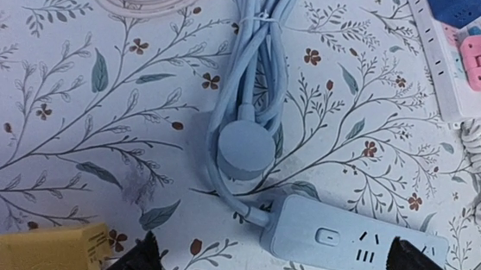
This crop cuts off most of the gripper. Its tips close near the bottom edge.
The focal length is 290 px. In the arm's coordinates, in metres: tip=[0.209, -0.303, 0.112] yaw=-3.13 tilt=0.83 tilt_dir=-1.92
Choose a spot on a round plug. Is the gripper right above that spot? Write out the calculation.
Round plug: at (244, 149)
Where the gripper would land: (218, 232)
Gap right in the image ≈ 0.008 m
Gap up in the image ≈ 0.052 m
Image right, in the arm's axes = (cos(yaw), sin(yaw)) = (cos(-3.13), sin(-3.13)) = (-1.000, -0.012)
Image up, in the arm's axes = (-sin(yaw), cos(yaw)) = (0.012, -1.000)
Move = gap right · image right + gap up · image up = 0.008 · (-1.000, -0.012) + 0.052 · (0.012, -1.000) = (-0.007, -0.052) m
Target = tip + move = (0.209, -0.303) + (-0.007, -0.052) = (0.202, -0.355) m
Length of the move = √((-0.007)² + (-0.052)²) = 0.052 m
Lined up (within 0.02 m)? 0.052 ≥ 0.02, so no
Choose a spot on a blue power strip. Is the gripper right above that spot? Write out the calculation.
Blue power strip: at (345, 237)
Where the gripper would land: (218, 232)
Gap right in the image ≈ 0.083 m
Gap up in the image ≈ -0.005 m
Image right, in the arm's axes = (cos(yaw), sin(yaw)) = (cos(-3.13), sin(-3.13)) = (-1.000, -0.012)
Image up, in the arm's axes = (-sin(yaw), cos(yaw)) = (0.012, -1.000)
Move = gap right · image right + gap up · image up = 0.083 · (-1.000, -0.012) + (-0.005) · (0.012, -1.000) = (-0.083, 0.004) m
Target = tip + move = (0.209, -0.303) + (-0.083, 0.004) = (0.126, -0.299) m
Length of the move = √((-0.083)² + 0.004²) = 0.083 m
Lined up (within 0.02 m)? 0.083 ≥ 0.02, so no
